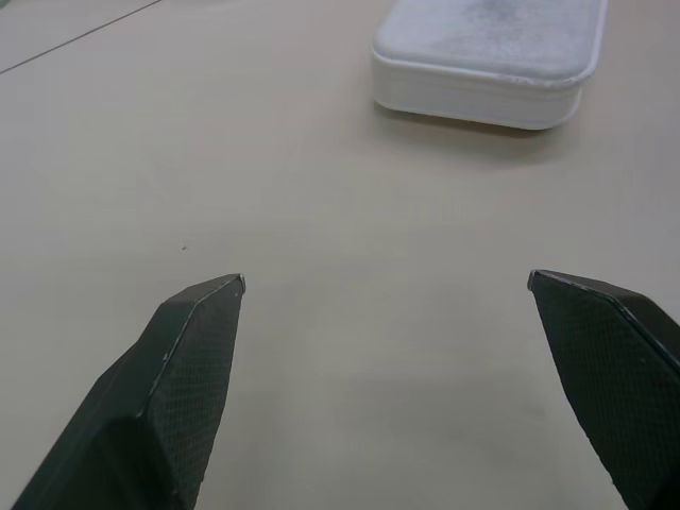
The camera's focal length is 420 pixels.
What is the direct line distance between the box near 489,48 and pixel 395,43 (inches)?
Around 1.3in.
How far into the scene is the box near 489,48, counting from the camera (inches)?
It's 5.9in away.
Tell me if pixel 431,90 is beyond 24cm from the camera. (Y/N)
N
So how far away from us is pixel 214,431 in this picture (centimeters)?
I'd say 7.6cm.
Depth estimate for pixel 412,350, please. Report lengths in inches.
Roughly 4.4in from the viewpoint.
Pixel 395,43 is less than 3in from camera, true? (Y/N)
N
